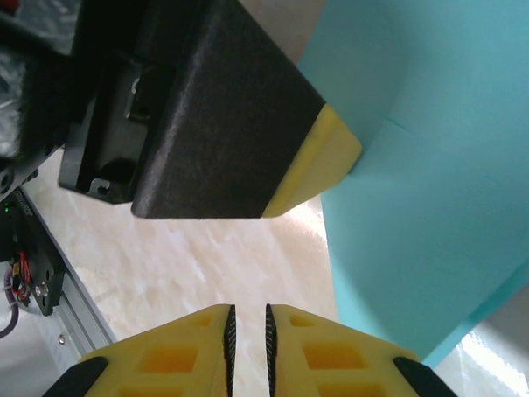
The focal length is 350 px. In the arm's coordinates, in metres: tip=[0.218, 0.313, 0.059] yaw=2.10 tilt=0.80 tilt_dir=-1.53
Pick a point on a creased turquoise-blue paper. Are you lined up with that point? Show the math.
Creased turquoise-blue paper: pixel (419, 60)
Spot straight below the gripper: (337, 274)
Offset right in the picture ~ 0.025 m
Offset up in the picture ~ 0.073 m
Picture right, in the arm's axes = (cos(yaw), sin(yaw)) = (cos(2.10), sin(2.10)) = (-0.505, 0.863)
Picture up, in the arm's axes = (-sin(yaw), cos(yaw)) = (-0.863, -0.505)
Move = offset right * picture right + offset up * picture up = 0.025 * (-0.505, 0.863) + 0.073 * (-0.863, -0.505) = (-0.076, -0.015) m
New position = tip + move = (0.218, 0.313) + (-0.076, -0.015) = (0.142, 0.298) m
Distance to move = sqrt((-0.076)**2 + (-0.015)**2) = 0.077 m
Lined up (within 0.02 m)? 0.077 >= 0.02, so no
